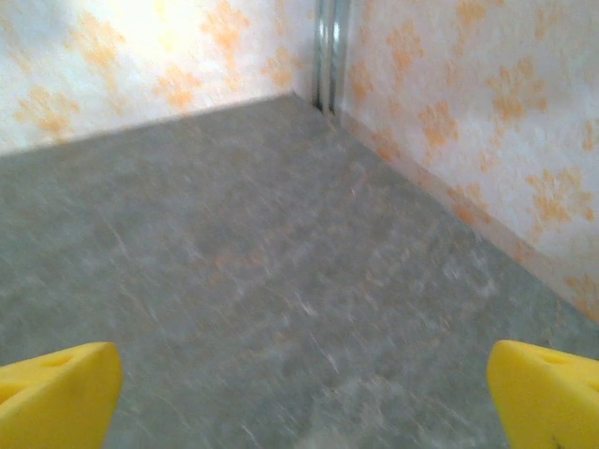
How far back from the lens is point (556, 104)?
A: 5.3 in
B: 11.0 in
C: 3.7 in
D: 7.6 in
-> B: 11.0 in
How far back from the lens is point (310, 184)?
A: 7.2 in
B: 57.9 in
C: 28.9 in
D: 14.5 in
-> D: 14.5 in
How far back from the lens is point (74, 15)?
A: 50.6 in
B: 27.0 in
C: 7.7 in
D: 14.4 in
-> D: 14.4 in
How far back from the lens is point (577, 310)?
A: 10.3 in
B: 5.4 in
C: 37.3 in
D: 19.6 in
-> A: 10.3 in
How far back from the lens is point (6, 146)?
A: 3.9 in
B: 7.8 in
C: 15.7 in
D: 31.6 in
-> C: 15.7 in
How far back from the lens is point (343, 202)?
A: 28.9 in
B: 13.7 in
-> B: 13.7 in
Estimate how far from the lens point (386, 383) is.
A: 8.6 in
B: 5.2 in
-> A: 8.6 in
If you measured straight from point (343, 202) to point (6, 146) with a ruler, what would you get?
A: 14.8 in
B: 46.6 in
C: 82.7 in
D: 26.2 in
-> A: 14.8 in
